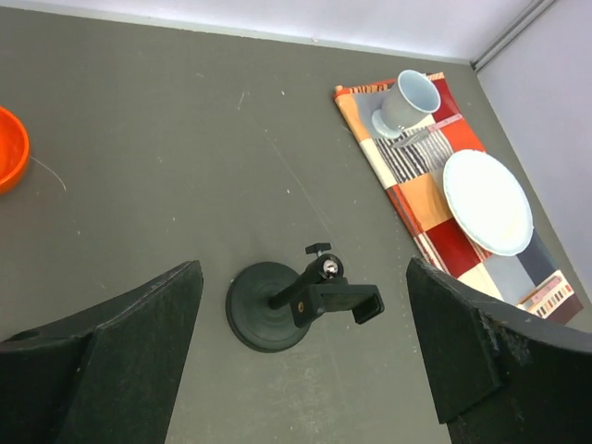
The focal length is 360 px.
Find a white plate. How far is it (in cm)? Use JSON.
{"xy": [487, 203], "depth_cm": 67.3}
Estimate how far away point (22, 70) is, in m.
0.454
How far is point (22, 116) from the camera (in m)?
0.433
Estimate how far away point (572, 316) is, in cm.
67.3
